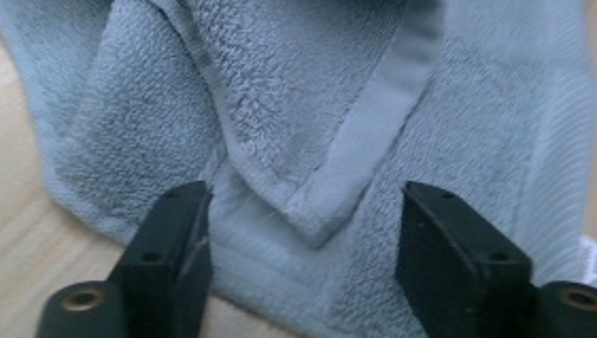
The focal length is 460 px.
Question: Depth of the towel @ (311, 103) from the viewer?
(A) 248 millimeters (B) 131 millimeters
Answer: B

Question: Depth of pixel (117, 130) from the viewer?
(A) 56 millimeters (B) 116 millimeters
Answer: B

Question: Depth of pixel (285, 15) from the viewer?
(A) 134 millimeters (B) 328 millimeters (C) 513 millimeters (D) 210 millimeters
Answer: A

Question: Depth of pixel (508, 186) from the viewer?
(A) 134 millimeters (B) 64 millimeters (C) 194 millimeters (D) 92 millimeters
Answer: A

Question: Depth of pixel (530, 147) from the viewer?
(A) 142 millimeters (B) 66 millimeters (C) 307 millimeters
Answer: A

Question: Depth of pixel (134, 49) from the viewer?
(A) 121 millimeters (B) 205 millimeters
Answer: A

